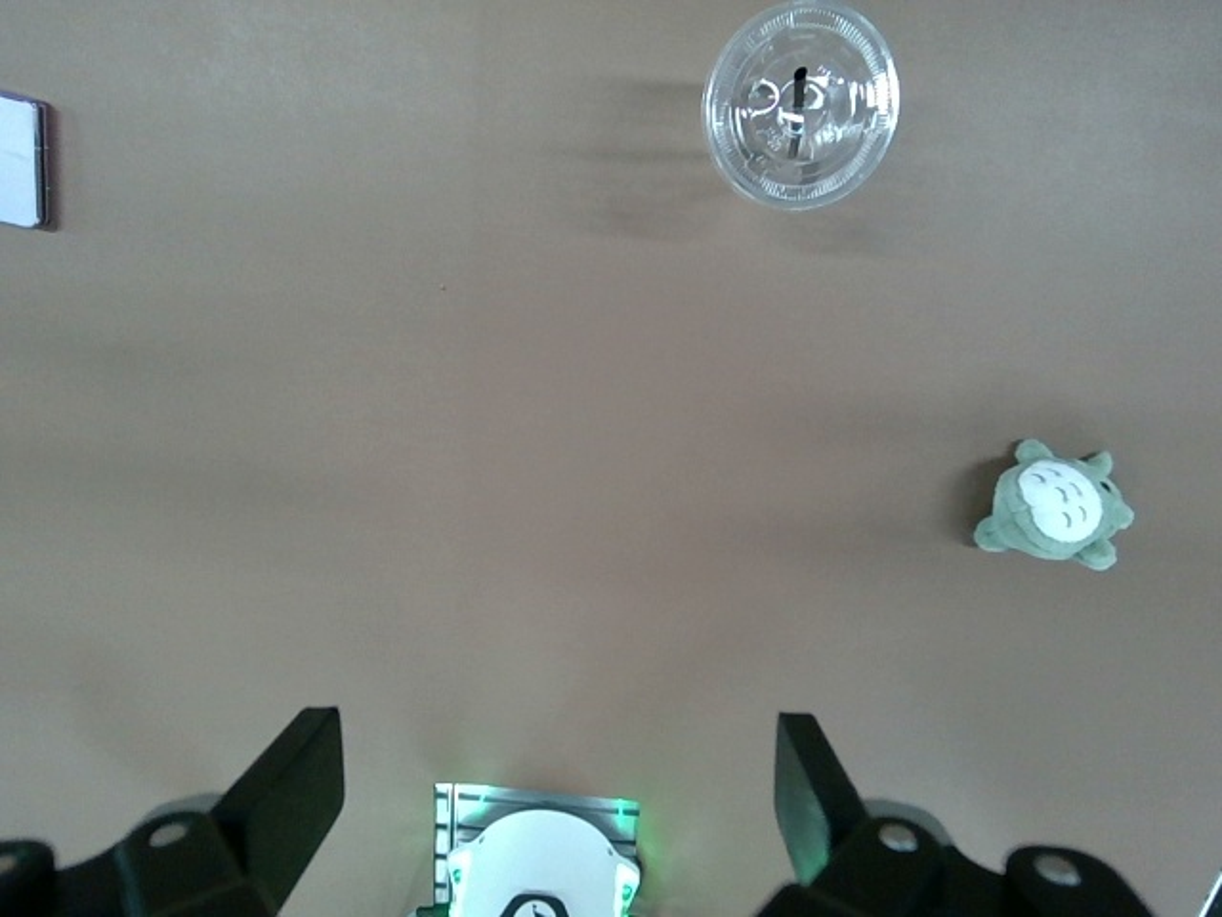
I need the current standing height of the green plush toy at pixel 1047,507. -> 3 in
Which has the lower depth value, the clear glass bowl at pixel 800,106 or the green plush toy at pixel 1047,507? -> The clear glass bowl
